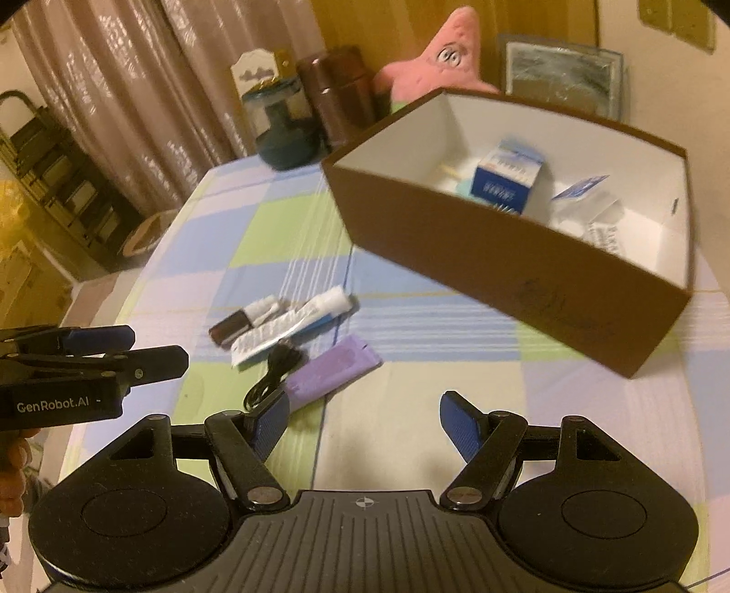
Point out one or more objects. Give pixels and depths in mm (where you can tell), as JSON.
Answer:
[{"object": "blue carton", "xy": [507, 180], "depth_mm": 317}, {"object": "black cable", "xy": [274, 372]}, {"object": "small dark bottle", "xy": [231, 329], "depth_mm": 349}, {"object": "brown box", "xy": [493, 265], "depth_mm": 257}, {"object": "white tube", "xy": [292, 322], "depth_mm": 334}, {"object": "flat purple pack", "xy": [333, 372], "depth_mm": 292}]

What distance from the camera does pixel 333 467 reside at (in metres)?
0.26

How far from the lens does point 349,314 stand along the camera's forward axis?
1.131 ft

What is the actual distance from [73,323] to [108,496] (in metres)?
1.47

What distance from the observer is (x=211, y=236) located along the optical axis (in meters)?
0.50

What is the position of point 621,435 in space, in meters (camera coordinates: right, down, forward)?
(0.206, 0.095, 0.202)

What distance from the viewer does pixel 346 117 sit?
47.9 centimetres

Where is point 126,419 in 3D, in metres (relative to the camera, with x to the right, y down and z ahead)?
(-0.286, 0.125, 0.327)

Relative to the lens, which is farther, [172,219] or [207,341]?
[172,219]

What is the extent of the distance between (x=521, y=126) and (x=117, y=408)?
48.5 cm

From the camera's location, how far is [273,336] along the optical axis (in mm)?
334

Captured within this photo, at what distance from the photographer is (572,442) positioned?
6.9 centimetres

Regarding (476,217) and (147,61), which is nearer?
(476,217)

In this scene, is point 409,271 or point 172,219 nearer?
point 409,271

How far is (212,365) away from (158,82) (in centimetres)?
161.9

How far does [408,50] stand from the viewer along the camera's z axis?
446 millimetres

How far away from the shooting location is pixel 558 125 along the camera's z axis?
31.7cm

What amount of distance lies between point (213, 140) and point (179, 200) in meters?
0.52
